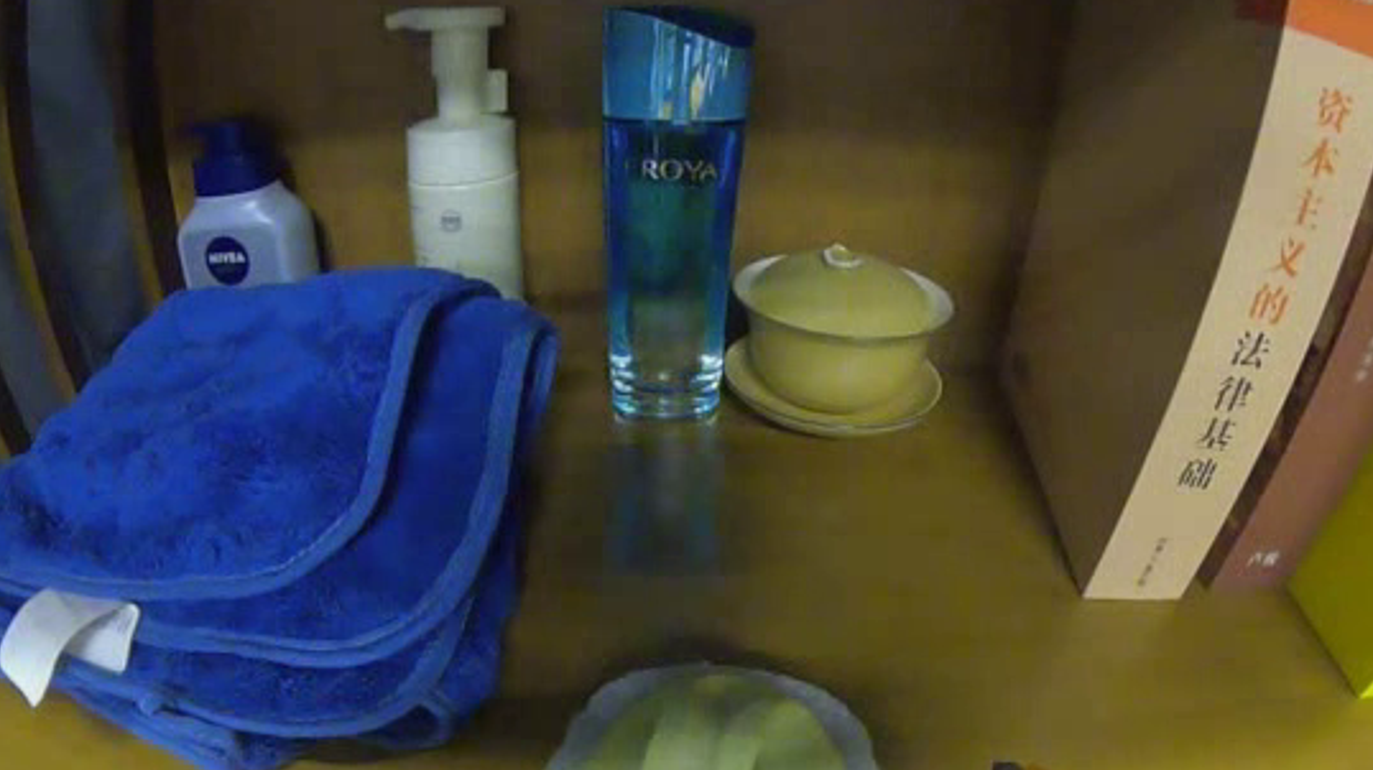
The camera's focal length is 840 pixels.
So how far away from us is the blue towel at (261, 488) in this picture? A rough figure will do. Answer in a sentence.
The blue towel at (261, 488) sits 176 mm from the camera.
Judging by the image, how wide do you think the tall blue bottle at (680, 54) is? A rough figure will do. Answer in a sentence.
A grasp on the tall blue bottle at (680, 54) requires a jaw opening of about 47 mm.
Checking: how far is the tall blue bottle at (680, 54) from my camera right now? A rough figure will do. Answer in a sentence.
The tall blue bottle at (680, 54) is at a depth of 245 mm.
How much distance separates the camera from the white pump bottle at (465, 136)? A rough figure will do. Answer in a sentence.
In camera coordinates, the white pump bottle at (465, 136) has a depth of 279 mm.
